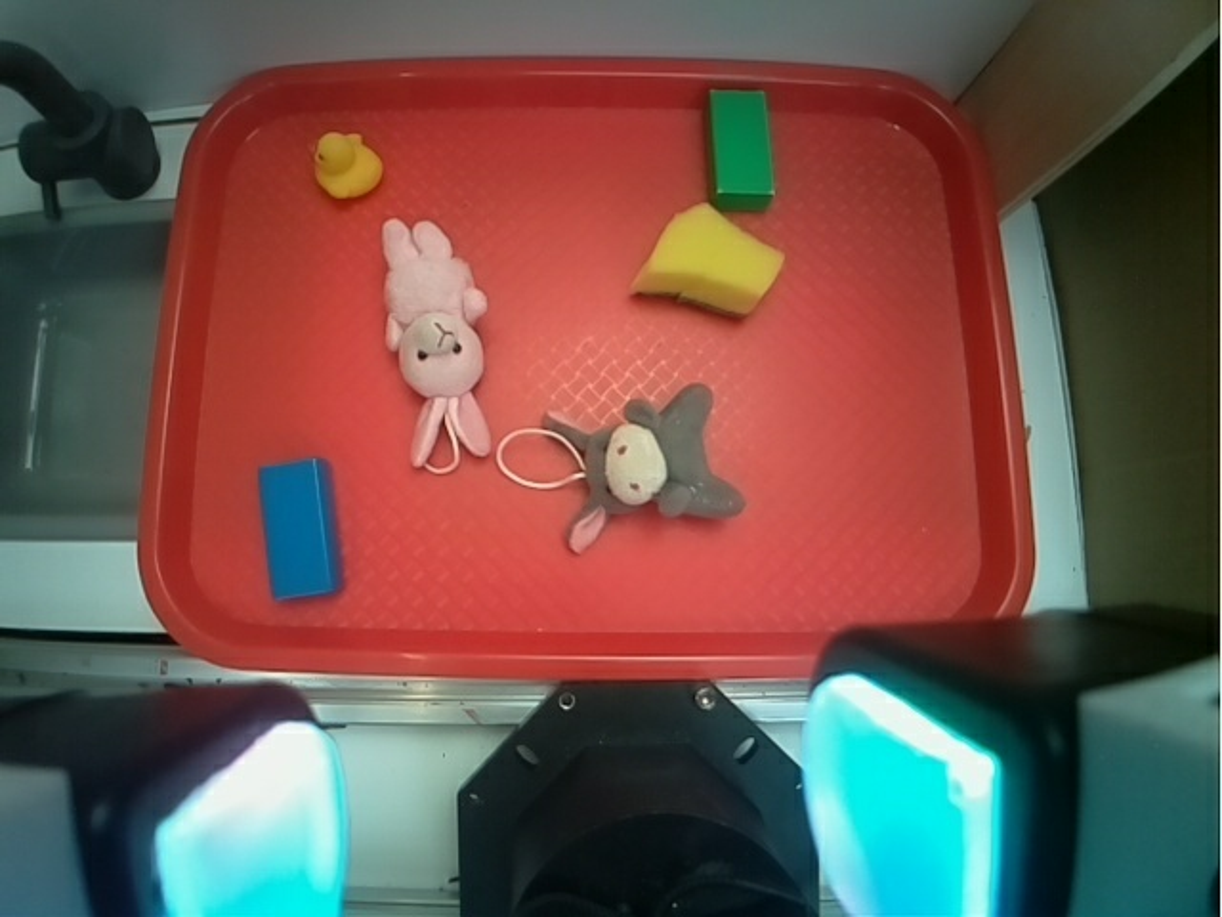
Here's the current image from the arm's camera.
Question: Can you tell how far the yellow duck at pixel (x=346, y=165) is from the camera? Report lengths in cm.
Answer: The camera is 30.9 centimetres from the yellow duck at pixel (x=346, y=165).

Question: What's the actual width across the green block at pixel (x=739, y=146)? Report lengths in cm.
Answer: 3.2 centimetres or so.

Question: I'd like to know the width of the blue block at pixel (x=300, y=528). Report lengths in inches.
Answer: roughly 1.3 inches

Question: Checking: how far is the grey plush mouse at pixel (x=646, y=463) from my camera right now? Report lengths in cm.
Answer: About 26.4 centimetres from the camera.

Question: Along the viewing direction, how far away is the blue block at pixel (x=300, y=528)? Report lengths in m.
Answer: The camera is 0.287 metres from the blue block at pixel (x=300, y=528).

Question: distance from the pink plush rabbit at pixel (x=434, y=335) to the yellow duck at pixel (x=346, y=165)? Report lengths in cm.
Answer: Approximately 11.3 centimetres.

